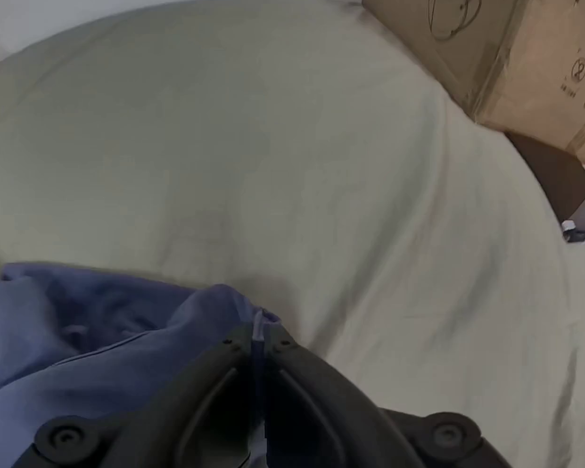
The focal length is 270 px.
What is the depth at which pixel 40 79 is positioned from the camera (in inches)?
10.69

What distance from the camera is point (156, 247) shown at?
15.4 centimetres

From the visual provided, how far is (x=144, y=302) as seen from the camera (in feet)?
0.431

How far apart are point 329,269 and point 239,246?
2.20 inches

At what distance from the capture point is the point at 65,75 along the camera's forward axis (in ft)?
0.889

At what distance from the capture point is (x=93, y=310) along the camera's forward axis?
0.124 meters

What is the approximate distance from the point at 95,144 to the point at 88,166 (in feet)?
0.095

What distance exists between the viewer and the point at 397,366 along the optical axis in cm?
13.4

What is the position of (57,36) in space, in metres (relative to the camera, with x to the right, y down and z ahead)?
(-0.703, -0.607, 0.441)

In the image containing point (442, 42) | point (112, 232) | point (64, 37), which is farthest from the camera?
point (64, 37)

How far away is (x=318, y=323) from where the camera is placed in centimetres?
14.3

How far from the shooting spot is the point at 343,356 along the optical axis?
0.444 ft

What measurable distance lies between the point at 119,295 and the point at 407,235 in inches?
7.34

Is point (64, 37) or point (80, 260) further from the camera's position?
point (64, 37)

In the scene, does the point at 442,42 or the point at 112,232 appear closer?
the point at 112,232

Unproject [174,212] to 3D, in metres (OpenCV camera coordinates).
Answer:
(-0.079, -0.014, 0.168)

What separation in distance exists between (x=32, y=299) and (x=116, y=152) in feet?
0.458

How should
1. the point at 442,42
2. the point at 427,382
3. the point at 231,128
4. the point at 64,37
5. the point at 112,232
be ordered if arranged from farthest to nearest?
the point at 64,37
the point at 442,42
the point at 231,128
the point at 112,232
the point at 427,382

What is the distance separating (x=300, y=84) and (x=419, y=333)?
0.258 m

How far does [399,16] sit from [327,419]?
2.070 ft

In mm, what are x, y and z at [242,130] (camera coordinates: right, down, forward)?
(-41, -88, 214)

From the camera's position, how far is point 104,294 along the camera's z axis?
129 millimetres

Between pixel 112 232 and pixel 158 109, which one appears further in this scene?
pixel 158 109
